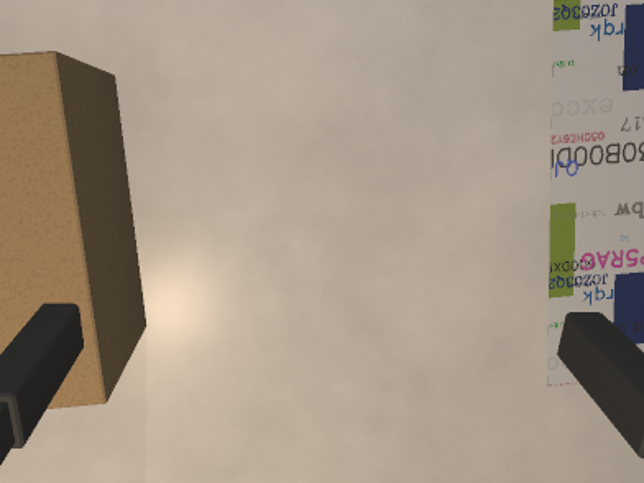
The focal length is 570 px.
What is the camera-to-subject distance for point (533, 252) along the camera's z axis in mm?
305

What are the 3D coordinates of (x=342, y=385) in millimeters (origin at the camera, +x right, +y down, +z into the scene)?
(11, 77, 306)

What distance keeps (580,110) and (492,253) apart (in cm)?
8.2

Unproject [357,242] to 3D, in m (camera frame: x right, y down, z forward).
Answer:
(0.018, 0.000, 0.292)

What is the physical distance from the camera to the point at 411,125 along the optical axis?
28.4 cm

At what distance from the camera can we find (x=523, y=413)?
0.32m

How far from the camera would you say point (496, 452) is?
32.5 centimetres

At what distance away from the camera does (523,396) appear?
1.051 ft

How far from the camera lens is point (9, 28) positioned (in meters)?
0.25

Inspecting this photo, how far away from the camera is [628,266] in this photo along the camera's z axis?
0.31 metres

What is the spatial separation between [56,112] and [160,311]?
0.427 ft

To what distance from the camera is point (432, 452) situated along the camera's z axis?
0.32 m

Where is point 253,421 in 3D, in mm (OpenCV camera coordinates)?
(-37, 96, 304)

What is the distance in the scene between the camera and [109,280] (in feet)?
0.72
